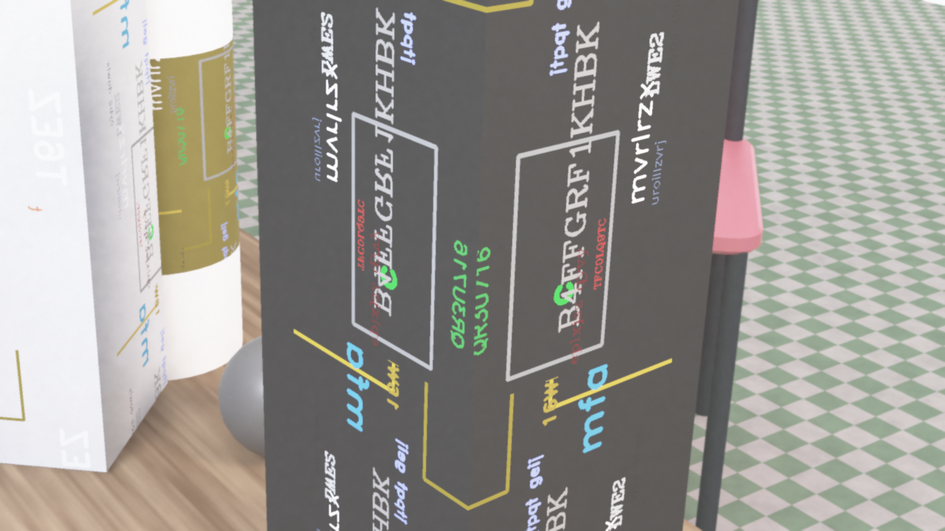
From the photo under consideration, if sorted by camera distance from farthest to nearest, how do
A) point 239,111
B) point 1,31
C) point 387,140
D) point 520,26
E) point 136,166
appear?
1. point 239,111
2. point 136,166
3. point 1,31
4. point 387,140
5. point 520,26

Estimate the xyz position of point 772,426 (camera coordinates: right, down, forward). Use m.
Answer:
(0.475, 0.255, 2.225)

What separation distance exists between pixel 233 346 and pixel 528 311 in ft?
0.868

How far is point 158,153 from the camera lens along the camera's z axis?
0.460 meters

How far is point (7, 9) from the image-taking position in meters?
0.380

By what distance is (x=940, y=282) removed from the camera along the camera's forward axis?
9.168 ft

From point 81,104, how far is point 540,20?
0.191 m

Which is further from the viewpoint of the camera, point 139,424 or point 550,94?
point 139,424

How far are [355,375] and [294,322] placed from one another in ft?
0.074

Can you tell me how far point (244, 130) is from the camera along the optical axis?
3575 millimetres

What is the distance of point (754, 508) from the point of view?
2.000 metres

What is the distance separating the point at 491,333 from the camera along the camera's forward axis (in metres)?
0.259

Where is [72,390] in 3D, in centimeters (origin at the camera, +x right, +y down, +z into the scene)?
(-12.0, 3.8, 42.3)

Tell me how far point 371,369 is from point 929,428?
6.904 ft

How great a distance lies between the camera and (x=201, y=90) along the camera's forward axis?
461 mm

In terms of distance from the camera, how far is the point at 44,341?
41.8 centimetres

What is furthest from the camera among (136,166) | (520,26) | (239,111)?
(239,111)

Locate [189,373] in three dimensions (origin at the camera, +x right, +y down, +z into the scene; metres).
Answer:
(-0.100, 0.038, 0.494)

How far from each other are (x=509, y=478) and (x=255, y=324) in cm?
27.7

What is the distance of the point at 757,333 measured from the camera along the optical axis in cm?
254.5

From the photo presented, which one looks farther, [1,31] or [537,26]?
[1,31]

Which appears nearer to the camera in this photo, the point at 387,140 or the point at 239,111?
the point at 387,140

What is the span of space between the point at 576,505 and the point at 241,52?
162.80 inches
